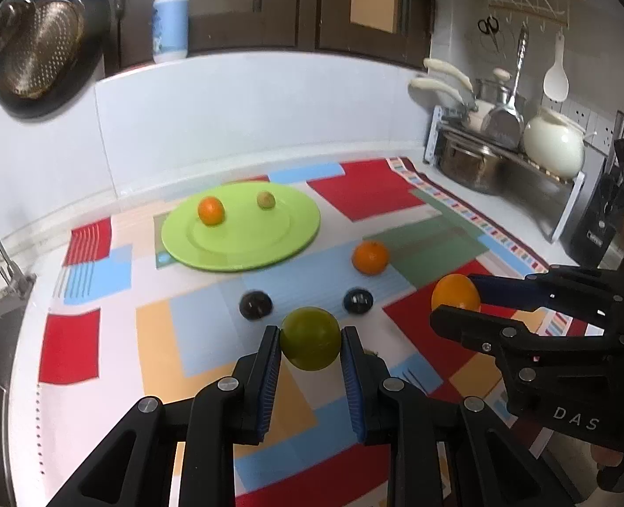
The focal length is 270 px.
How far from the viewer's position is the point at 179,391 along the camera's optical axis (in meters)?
0.181

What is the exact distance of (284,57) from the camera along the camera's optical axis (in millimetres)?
371

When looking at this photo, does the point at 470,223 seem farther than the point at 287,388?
Yes

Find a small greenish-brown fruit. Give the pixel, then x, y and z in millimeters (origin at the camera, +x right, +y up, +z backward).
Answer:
(265, 199), at (-68, 80, -388)

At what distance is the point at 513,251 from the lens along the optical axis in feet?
1.190

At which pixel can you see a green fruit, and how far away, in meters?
(310, 338), 0.106 meters

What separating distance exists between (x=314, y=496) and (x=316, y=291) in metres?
0.197

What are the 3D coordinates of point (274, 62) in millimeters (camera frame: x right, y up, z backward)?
(-62, 325, -370)

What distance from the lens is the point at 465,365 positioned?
0.209 metres

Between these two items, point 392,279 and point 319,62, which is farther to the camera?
point 319,62

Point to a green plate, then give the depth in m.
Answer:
[243, 248], 0.325 m

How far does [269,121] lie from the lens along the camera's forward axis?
0.436 metres

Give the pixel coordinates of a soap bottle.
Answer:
(171, 20)

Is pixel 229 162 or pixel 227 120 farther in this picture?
pixel 229 162

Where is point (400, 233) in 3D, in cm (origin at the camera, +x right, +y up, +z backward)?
(12.9, 3.0, -37.8)

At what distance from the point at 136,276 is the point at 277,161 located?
0.317m

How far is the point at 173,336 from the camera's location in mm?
223

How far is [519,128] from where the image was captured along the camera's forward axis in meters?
0.412

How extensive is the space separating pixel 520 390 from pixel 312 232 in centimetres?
28.7

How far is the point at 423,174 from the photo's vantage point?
1.905 feet

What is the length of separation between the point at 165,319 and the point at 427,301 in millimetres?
277
